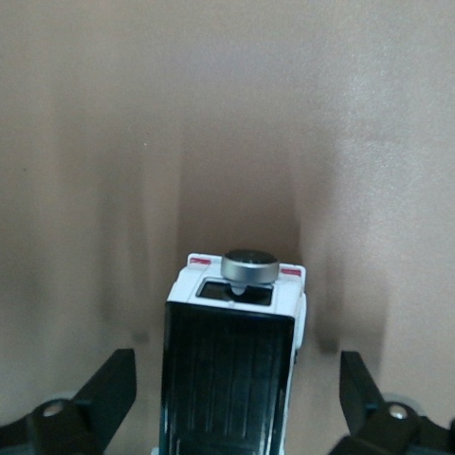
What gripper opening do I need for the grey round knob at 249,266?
Somewhere near 2.0 cm.
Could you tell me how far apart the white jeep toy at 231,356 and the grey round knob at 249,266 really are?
Straight line: 3.0 cm.
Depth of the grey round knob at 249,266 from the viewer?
Roughly 12.6 cm.
